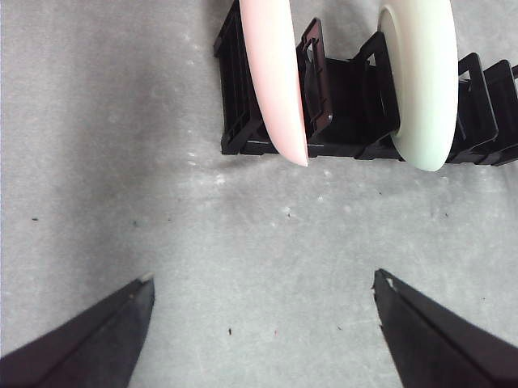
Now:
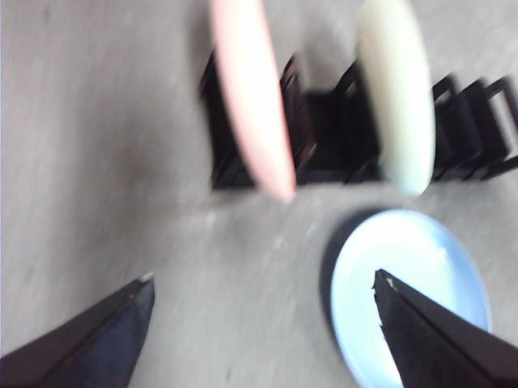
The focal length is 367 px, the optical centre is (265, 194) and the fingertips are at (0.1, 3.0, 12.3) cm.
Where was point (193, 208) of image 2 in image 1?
[202, 170]
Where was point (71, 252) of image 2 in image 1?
[76, 204]
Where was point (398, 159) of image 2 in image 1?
[414, 138]
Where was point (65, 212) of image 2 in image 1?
[71, 163]
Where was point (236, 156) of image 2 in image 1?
[251, 117]
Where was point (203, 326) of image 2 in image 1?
[207, 287]
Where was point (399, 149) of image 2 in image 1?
[415, 128]
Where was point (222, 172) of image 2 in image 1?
[233, 135]
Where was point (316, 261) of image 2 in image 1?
[323, 231]
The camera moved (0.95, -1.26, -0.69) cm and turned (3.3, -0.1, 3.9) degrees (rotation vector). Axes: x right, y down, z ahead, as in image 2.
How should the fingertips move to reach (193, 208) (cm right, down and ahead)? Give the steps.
In image 1: (202, 170)
Lens distortion: small
With the camera's turn undone = (202, 170) rotated by (-3.3, 0.1, -3.9) degrees = (202, 195)
Shift in y = 195 - 208 = -13 px
Pixels from centre = 195 - 194 = 1 px
Depth = (focal length × move down - pixels from centre × move ahead) / shift = (367 × (-1.26) - 1 × (-0.69)) / (-13) = (-462.42 - (-0.69)) / (-13) = -461.73 / (-13) = 35.5 cm
Right of the camera = (x - centre x) × depth / focal length = (193 - 265) × 35.5 / 367 = -7.0 cm
Down from the camera = (y - centre y) × depth / focal length = (208 - 194) × 35.5 / 367 = 1.4 cm
Offset = (right, down, depth) - fingertips = (-7.0, 1.4, 35.5) - (0.1, 3.0, 12.3) = (-7.1, -1.6, 23.2) cm
Between the fingers? no
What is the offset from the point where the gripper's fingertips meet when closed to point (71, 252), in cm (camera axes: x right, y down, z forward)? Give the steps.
In image 1: (76, 204)
Lens distortion: small
With the camera's turn undone = (76, 204) rotated by (-3.3, 0.1, -3.9) degrees = (78, 238)
Shift in y = 238 - 252 = -14 px
Pixels from centre = 238 - 194 = 44 px
Depth = (focal length × move down - pixels from centre × move ahead) / shift = (367 × (-1.26) - 44 × (-0.69)) / (-14) = (-462.42 - (-30.36)) / (-14) = -432.06 / (-14) = 30.9 cm
Right of the camera = (x - centre x) × depth / focal length = (71 - 265) × 30.9 / 367 = -16.3 cm
Down from the camera = (y - centre y) × depth / focal length = (252 - 194) × 30.9 / 367 = 4.9 cm
Offset = (right, down, depth) - fingertips = (-16.3, 4.9, 30.9) - (0.1, 3.0, 12.3) = (-16.4, 1.9, 18.6) cm
Between the fingers? no
